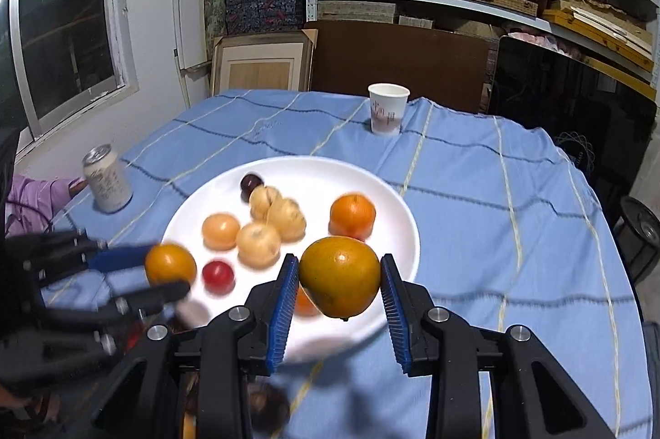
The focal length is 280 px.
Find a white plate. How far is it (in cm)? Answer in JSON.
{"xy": [314, 182], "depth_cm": 35.2}
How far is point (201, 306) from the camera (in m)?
0.21
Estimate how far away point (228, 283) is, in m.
0.23
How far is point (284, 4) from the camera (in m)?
1.27
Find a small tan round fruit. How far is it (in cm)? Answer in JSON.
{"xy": [259, 241], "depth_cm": 24.7}
